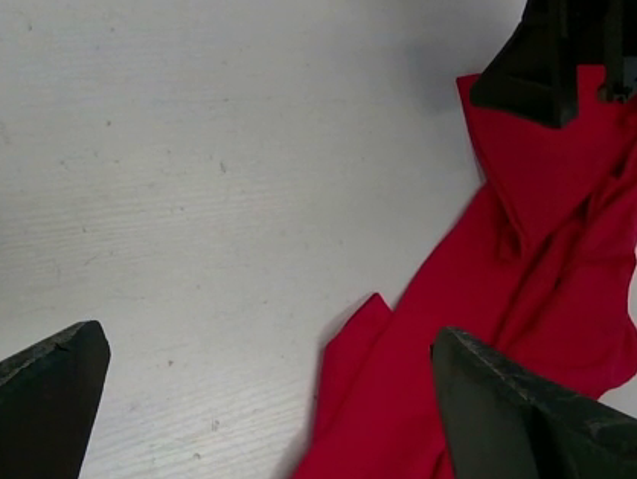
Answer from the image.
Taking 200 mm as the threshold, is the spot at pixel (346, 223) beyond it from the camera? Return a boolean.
true
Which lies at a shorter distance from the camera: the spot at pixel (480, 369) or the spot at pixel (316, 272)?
It looks like the spot at pixel (480, 369) is nearer.
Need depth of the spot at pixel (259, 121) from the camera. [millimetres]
Depth: 372 mm.
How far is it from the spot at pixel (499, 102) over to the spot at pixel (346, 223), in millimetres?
approx 125 mm
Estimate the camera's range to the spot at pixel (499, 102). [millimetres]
396 mm from the camera.
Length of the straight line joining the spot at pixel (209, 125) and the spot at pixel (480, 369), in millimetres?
276 mm
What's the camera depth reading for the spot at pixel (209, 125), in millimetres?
Estimated at 356 mm.
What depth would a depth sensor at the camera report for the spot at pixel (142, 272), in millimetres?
Roughly 329 mm from the viewpoint.
